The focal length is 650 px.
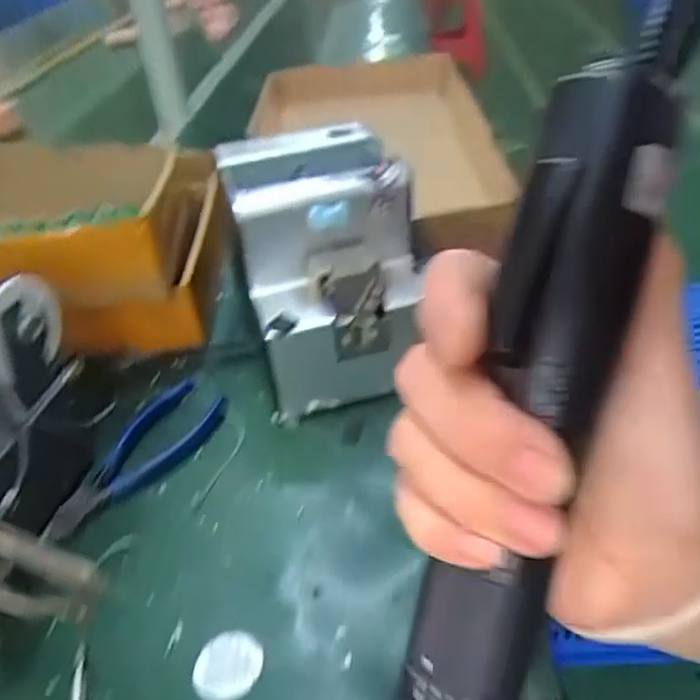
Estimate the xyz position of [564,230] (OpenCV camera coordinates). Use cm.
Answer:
(5.6, -3.1, 16.9)

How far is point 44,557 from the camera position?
0.837ft

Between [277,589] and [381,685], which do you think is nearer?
[381,685]

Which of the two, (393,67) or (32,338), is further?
(393,67)

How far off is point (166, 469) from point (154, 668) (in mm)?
134

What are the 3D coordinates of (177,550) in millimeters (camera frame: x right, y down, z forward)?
(-103, 120, 386)

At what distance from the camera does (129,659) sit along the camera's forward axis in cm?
33.2

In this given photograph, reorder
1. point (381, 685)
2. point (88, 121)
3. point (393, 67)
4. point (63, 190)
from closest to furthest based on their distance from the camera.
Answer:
point (381, 685), point (63, 190), point (393, 67), point (88, 121)

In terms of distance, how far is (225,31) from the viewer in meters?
1.51

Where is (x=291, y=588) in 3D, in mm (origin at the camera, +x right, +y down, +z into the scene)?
(-33, 135, 366)

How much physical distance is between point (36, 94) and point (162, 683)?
5.291ft

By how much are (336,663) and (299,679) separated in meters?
0.02

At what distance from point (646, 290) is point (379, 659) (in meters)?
0.24

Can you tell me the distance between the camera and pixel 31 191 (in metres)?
0.60

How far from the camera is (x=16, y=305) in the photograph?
0.37 metres

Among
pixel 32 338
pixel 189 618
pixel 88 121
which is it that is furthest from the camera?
pixel 88 121

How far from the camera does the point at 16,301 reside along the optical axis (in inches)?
14.64

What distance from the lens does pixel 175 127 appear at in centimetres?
101.2

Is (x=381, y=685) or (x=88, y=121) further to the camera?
(x=88, y=121)

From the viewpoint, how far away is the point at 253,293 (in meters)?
0.46

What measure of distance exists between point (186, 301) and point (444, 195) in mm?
569

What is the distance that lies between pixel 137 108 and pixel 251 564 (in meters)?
1.43

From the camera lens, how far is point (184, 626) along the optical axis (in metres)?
0.35
